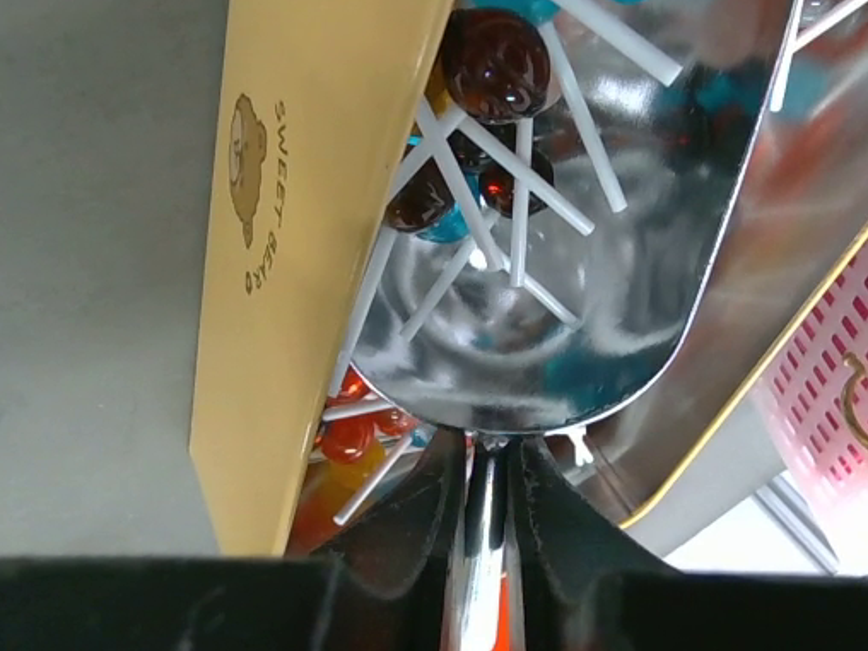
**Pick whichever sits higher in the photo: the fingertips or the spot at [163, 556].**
The fingertips are higher in the photo.

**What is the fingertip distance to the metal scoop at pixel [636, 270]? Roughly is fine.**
About 5 cm straight-line.

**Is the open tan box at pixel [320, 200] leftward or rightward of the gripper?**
Left, that's it.

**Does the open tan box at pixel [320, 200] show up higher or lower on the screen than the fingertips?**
In the frame, the open tan box at pixel [320, 200] appears higher than the fingertips.

